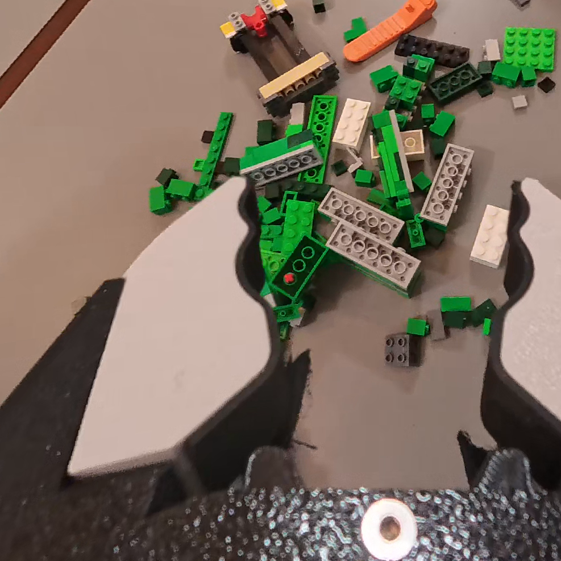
Operator: Say whether point (67, 38) sits closer to the lens than point (350, 250) does. Write 1 for yes and 0 for no.
Robot: 0
Operator: Please give distance of point (350, 250) from point (281, 389). Measure in centimeters.
Robot: 16.6
Operator: Check: point (281, 389) nearer than 4 centimetres to camera? Write 1 for yes and 0 for no.
Robot: 0
Operator: Distance of point (399, 207) from the lens (centimeters)?
Robot: 24.3
Operator: Looking at this photo, what's the depth of point (176, 9) (centimeters)?
Robot: 35.1
Operator: Say which is more distant from the camera: point (171, 238) or point (554, 445).
Robot: point (171, 238)
